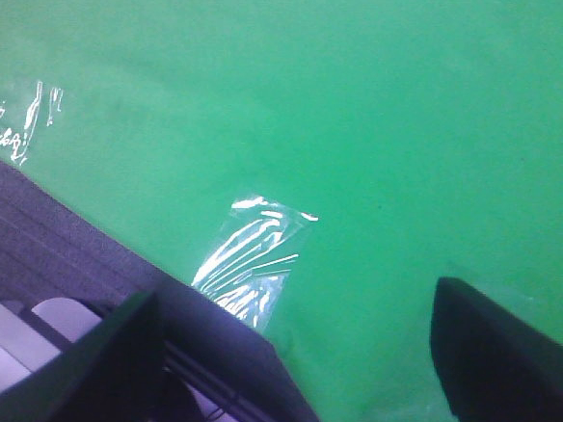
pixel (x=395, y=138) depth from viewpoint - 329 millimeters
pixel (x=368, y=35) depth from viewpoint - 348 millimeters
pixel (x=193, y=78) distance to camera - 358 millimeters
